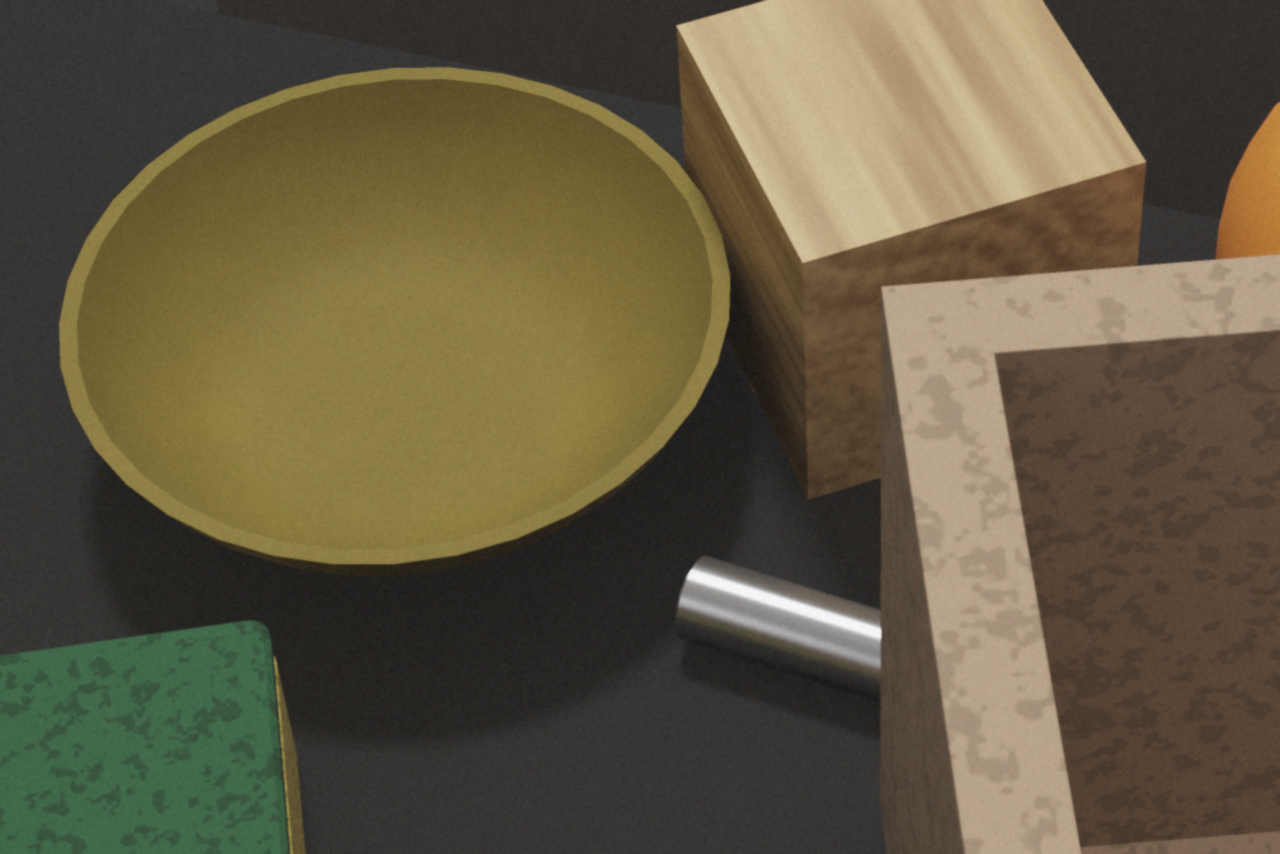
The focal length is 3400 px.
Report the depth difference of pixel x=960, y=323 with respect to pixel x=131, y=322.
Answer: -147 mm.
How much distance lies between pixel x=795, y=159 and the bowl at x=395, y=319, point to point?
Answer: 92 mm.
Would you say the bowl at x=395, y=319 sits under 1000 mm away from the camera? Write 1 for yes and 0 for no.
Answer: 1
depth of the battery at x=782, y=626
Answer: 545 mm.
